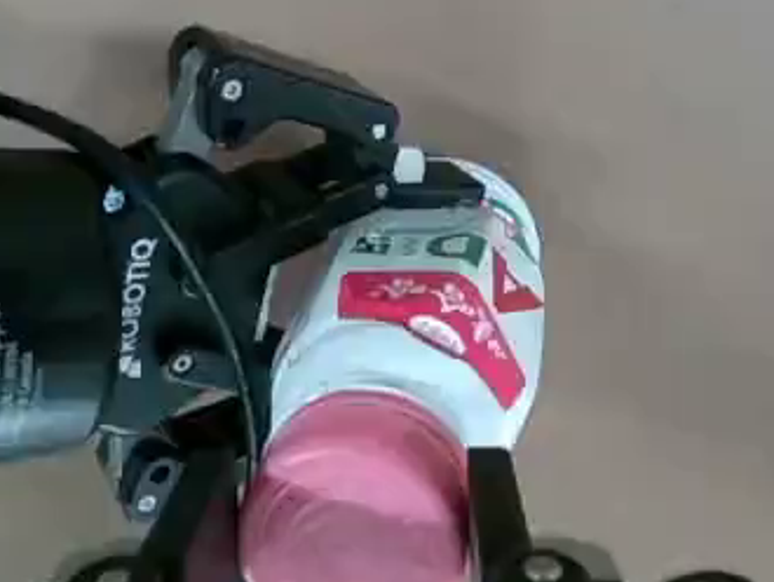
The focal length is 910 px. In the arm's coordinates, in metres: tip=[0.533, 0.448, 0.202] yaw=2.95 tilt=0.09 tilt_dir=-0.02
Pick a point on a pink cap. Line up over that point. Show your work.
Pink cap: pixel (352, 526)
Spot straight below the gripper: (357, 484)
Offset right in the picture ≈ 0.001 m
Offset up in the picture ≈ -0.003 m
Picture right, in the arm's axes = (cos(yaw), sin(yaw)) = (cos(2.95), sin(2.95)) = (-0.982, 0.190)
Picture up, in the arm's axes = (-sin(yaw), cos(yaw)) = (-0.190, -0.982)
Move = offset right * picture right + offset up * picture up = 0.001 * (-0.982, 0.190) + (-0.003) * (-0.190, -0.982) = (0.000, 0.003) m
Target = tip + move = (0.533, 0.448) + (0.000, 0.003) = (0.533, 0.451) m
Length of the move = sqrt(0.000^2 + 0.003^2) = 0.003 m
Lined up already (within 0.02 m)? 0.003 < 0.02, so yes
